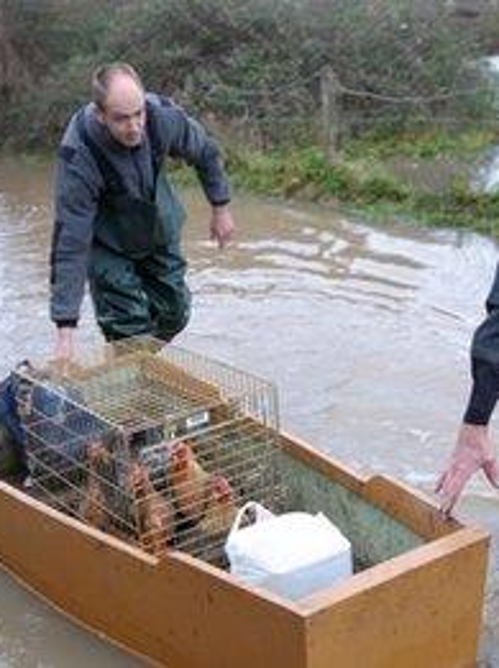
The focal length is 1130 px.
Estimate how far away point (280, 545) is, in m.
3.375
